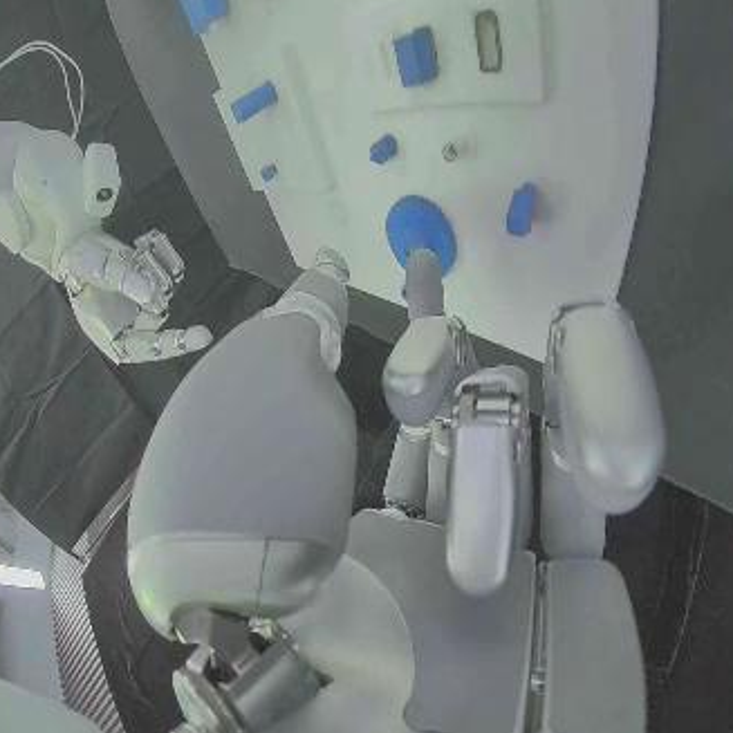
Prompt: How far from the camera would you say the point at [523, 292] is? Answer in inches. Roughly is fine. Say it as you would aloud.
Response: Eight inches

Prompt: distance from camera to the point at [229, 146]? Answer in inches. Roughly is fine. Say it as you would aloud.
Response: Thirteen inches

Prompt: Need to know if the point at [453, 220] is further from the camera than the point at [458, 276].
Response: No

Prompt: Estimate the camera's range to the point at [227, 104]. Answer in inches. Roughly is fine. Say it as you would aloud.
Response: Ten inches

